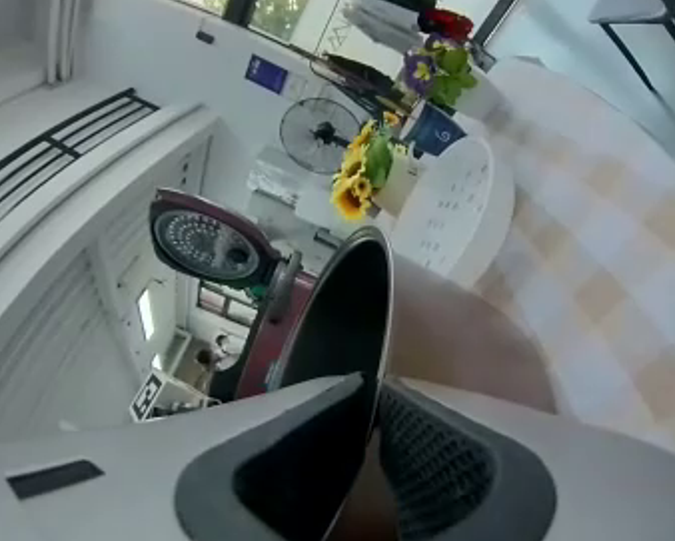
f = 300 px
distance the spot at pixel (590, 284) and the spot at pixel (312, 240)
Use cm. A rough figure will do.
That's roughly 379 centimetres.

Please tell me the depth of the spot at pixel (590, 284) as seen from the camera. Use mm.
It's 167 millimetres away.

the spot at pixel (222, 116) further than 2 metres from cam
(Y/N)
Y

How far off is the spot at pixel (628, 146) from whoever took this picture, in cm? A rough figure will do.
About 16 centimetres from the camera.

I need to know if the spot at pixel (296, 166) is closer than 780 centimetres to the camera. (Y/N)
Y

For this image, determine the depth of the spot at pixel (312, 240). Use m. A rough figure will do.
3.91 metres or so.

